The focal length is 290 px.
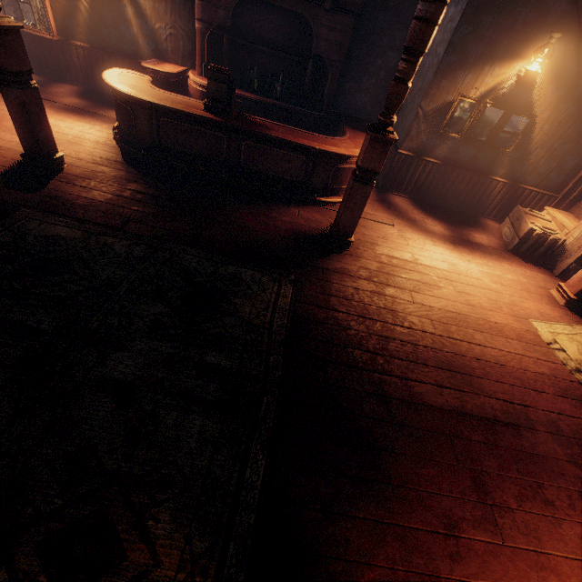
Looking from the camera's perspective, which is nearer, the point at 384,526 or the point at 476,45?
the point at 384,526

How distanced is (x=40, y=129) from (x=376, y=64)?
6.21m

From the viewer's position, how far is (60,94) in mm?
6410

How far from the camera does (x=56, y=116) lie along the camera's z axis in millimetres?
5578

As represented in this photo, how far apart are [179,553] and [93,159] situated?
5.44 meters

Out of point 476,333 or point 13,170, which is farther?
point 13,170

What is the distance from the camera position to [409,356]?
3266 millimetres

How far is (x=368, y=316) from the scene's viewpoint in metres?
3.58

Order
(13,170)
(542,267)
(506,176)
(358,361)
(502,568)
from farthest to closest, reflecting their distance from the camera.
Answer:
(506,176), (542,267), (13,170), (358,361), (502,568)

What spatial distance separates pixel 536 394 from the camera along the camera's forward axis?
3289mm

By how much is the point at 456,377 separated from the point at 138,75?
700 cm

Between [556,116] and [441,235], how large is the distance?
9.58 ft

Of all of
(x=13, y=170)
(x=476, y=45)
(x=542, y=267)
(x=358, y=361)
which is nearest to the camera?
(x=358, y=361)

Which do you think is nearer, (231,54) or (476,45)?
(476,45)

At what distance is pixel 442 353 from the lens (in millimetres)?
3416

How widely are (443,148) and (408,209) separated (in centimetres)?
135

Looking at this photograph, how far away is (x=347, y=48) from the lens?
18.8 ft

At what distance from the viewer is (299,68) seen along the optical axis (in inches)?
247

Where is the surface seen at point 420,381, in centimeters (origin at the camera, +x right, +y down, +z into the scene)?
(135, 95, 304)

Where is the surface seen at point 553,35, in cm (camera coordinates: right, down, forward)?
(419, -408, 465)

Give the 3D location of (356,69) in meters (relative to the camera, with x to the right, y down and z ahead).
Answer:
(1.39, -4.74, 6.23)

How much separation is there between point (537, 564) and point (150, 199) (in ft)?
18.3

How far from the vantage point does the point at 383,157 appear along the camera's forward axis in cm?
358
